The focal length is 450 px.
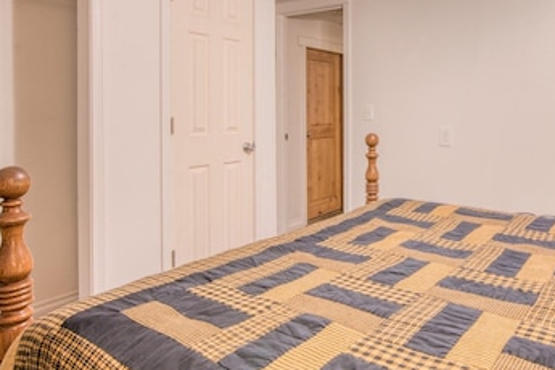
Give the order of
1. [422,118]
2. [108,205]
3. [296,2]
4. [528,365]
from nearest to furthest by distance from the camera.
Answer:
1. [528,365]
2. [108,205]
3. [422,118]
4. [296,2]

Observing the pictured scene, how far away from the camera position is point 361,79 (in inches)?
148

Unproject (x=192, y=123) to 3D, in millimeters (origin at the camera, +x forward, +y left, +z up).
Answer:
(3176, 539, 425)

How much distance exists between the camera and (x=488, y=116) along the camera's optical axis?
3043 mm

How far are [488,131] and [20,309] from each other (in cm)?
285

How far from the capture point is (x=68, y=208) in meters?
3.22

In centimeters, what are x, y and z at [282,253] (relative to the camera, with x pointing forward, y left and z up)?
(156, -3, -22)

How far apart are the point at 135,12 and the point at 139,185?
101cm

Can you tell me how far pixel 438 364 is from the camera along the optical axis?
2.79 feet

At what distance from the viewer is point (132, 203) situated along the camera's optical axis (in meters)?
2.88

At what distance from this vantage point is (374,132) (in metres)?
3.71

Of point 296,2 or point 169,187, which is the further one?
point 296,2

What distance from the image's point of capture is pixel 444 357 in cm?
87

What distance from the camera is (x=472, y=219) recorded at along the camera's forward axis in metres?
1.86

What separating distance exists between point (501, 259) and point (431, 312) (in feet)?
1.53

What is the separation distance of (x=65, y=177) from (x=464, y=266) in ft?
8.65

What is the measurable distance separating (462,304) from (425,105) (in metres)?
2.57

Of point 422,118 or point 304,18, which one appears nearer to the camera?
point 422,118

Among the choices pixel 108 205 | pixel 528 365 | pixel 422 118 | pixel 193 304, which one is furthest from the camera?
pixel 422 118

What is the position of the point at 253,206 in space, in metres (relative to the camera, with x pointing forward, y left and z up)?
(3.59, 0.15, -0.15)

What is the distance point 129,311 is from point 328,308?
1.53 ft

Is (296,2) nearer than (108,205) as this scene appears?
No

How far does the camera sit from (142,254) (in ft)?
9.68
